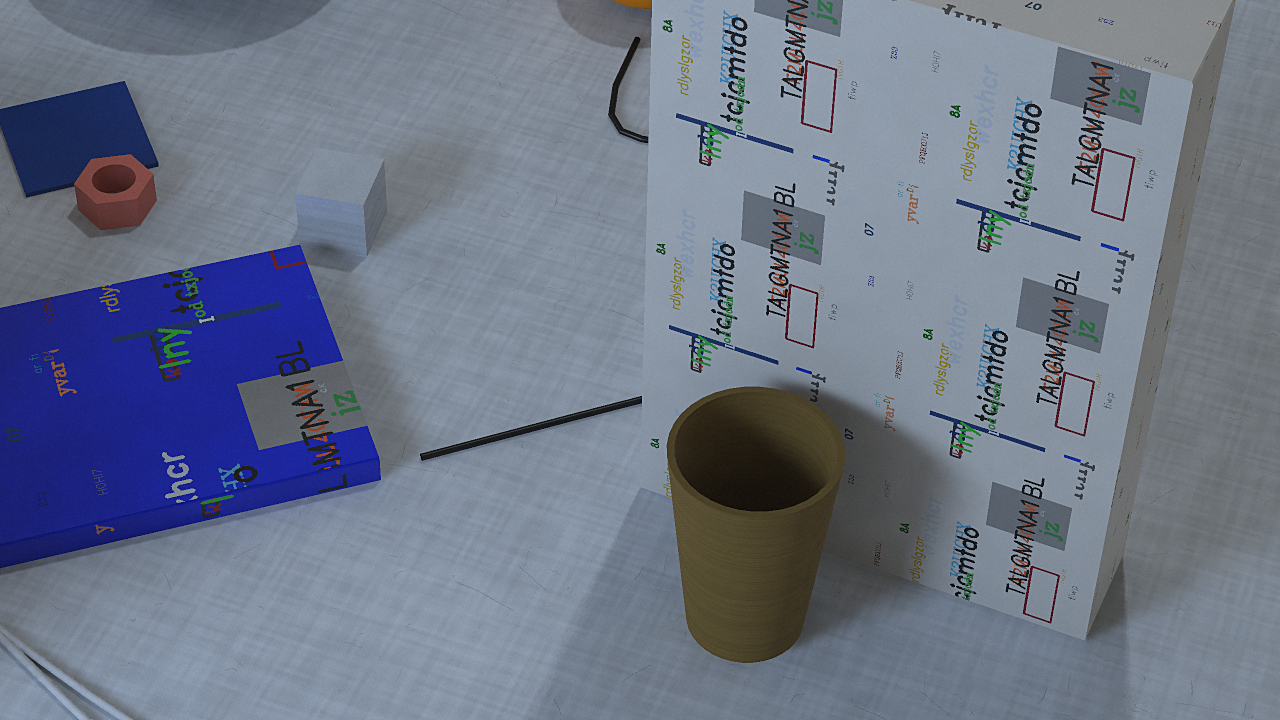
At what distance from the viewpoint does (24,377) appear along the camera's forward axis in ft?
4.28

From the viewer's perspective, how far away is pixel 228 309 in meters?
1.33

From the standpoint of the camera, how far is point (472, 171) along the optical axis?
1.43 metres

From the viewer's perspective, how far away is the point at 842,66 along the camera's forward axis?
1.07 meters

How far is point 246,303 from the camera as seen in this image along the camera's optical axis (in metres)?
1.34

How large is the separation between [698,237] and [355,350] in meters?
0.23

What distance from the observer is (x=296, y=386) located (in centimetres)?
130.2

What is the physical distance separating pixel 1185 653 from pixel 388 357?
1.237ft

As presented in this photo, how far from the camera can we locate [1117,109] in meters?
1.03

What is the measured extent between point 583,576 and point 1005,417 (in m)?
0.20

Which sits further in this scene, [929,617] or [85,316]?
[85,316]

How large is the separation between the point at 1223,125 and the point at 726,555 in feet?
1.43

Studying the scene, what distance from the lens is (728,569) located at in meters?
1.17

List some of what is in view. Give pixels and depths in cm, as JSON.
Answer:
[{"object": "nut", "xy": [113, 180], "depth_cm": 140.5}, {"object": "tile", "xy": [73, 135], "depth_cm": 143.4}]

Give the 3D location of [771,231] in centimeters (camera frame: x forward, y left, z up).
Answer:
(114.5, -5.1, 5.0)

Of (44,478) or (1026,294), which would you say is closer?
(1026,294)

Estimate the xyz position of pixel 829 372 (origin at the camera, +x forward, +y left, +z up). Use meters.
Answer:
(1.184, -0.076, -0.005)

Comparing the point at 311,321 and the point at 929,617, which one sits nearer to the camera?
the point at 929,617
